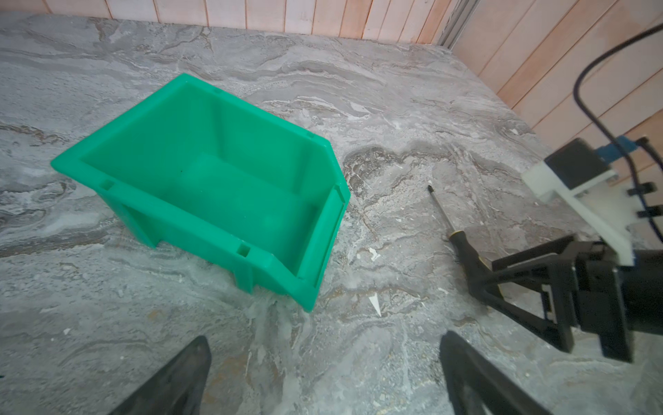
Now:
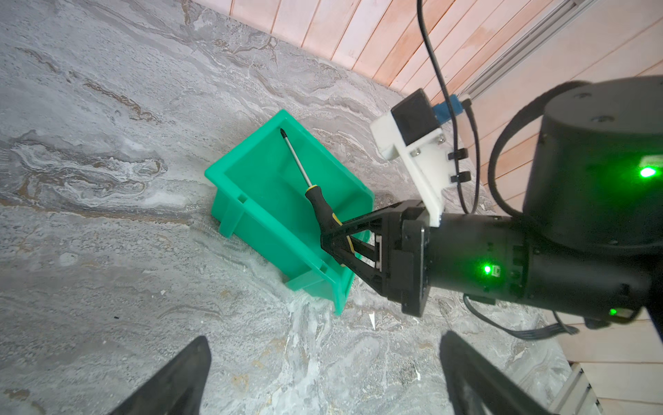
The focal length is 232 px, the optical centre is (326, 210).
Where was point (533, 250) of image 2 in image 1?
moved
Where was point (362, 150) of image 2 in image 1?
[332, 108]
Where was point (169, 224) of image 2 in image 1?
[76, 248]
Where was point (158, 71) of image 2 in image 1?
[66, 92]
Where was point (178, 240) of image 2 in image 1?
[88, 264]
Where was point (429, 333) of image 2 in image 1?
[467, 303]
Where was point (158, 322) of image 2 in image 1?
[59, 370]
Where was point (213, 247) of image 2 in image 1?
[137, 261]
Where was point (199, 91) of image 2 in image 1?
[116, 99]
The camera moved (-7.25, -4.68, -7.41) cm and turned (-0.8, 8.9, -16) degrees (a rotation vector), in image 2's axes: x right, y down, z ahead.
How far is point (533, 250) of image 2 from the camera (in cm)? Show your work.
Match in image 1: it moved, so can't triangulate
Depth by eye ≈ 13.1 cm
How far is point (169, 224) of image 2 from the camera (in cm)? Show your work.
Match in image 1: (76, 248)
Lens distortion: small
With the camera's turn undone = (76, 248) rotated by (0.8, -8.9, 16) degrees = (-19, 161)
Shift in x = -19 - 169 = -188 px
Pixels from centre = -19 - 326 = -345 px
Depth = (focal length × move right - pixels from centre × move ahead) / shift = (232 × (-7.25) - (-345) × (-7.41)) / (-188) = (-1682 - 2556.45) / (-188) = -4238.45 / (-188) = 22.5 cm
